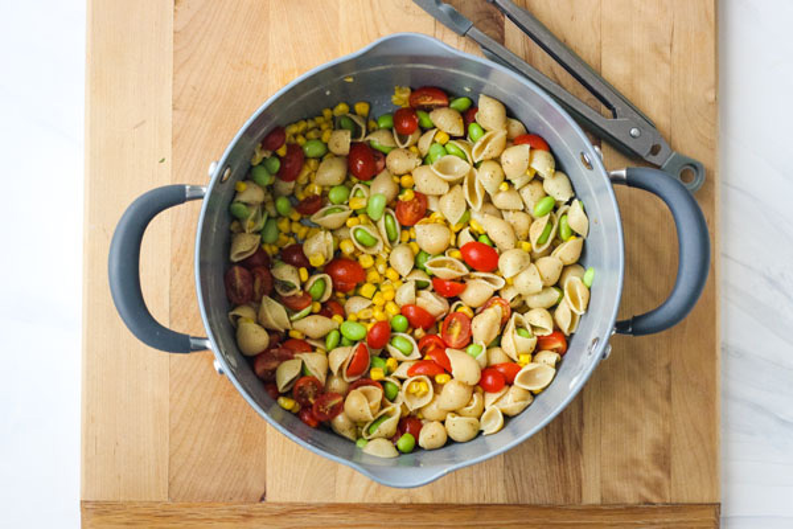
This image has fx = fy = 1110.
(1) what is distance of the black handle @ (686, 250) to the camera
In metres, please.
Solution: 0.655 m.
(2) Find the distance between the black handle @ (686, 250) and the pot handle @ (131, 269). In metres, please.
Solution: 0.327 m.
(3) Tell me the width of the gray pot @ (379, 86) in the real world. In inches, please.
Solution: 14.9 in.
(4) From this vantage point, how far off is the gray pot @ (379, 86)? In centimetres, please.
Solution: 75.0 cm.
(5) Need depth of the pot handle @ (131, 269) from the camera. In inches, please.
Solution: 25.6 in.
